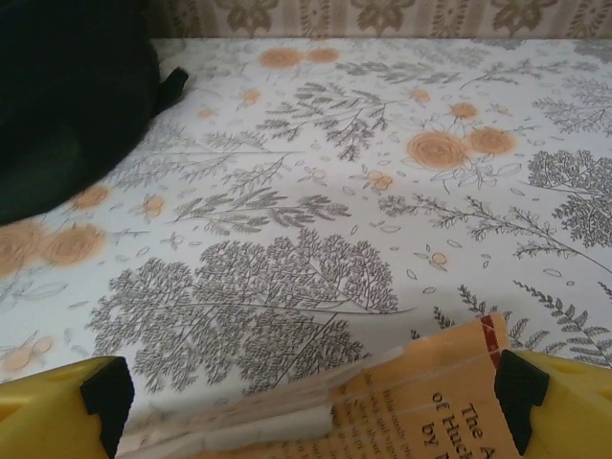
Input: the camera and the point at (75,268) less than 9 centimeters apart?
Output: No
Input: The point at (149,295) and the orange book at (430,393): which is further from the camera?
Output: The point at (149,295)
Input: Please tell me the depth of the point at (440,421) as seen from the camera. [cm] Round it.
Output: Approximately 13 centimeters
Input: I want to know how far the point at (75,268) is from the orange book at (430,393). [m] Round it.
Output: Approximately 0.19 meters
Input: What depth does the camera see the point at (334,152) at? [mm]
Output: Approximately 263 millimeters
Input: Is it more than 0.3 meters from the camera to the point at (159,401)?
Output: No
